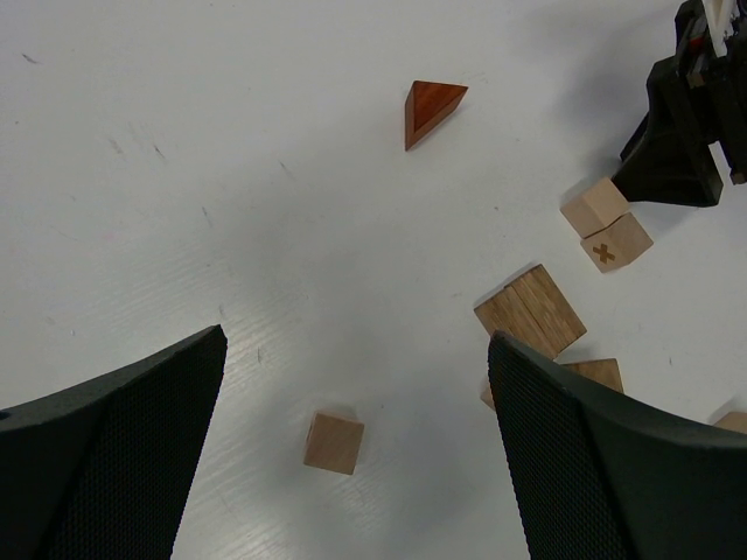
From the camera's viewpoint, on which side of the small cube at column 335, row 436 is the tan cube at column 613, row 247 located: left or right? Right.
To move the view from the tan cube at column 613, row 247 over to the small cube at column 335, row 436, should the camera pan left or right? Left.
